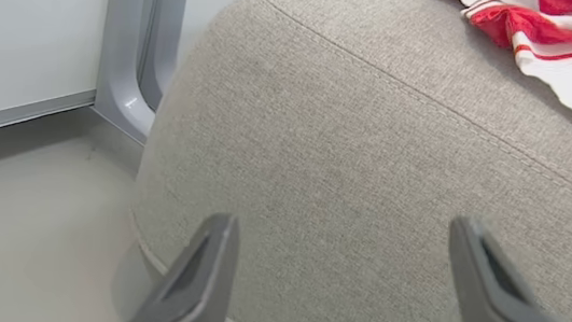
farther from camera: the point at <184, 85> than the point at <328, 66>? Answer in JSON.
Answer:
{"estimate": true}
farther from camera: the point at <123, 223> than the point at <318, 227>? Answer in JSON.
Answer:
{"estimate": true}
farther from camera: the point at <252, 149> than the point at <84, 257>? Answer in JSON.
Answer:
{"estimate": false}
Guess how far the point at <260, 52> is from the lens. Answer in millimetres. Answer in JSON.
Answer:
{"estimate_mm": 333}
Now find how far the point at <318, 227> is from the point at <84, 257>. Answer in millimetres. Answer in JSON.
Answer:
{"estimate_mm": 314}
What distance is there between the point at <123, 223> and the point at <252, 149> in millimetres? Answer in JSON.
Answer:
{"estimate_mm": 310}
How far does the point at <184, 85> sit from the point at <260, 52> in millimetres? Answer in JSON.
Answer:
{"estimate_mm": 66}
